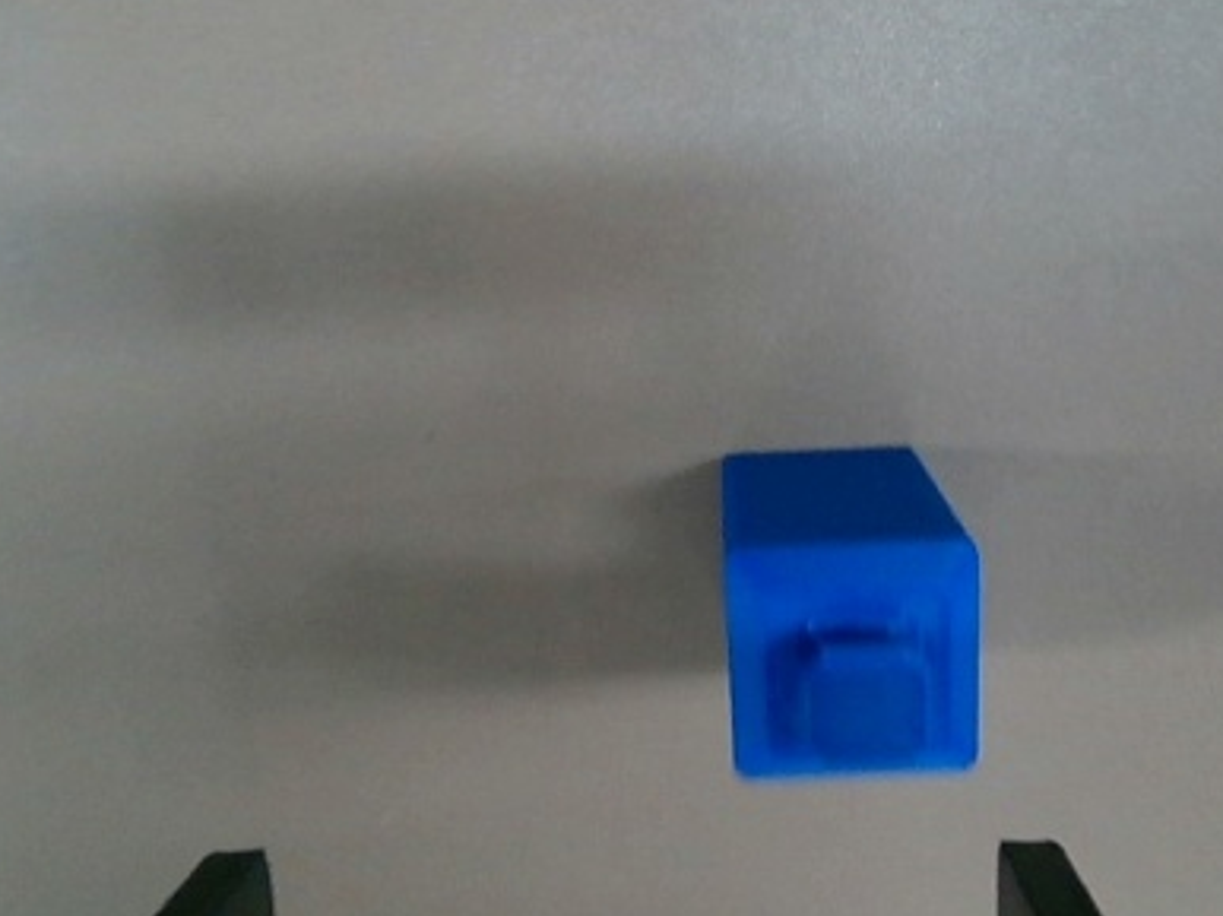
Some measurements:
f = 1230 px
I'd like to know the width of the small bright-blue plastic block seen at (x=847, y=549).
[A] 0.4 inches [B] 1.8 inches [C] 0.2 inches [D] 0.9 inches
[B] 1.8 inches
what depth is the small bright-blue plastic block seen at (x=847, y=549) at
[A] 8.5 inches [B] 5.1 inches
[A] 8.5 inches
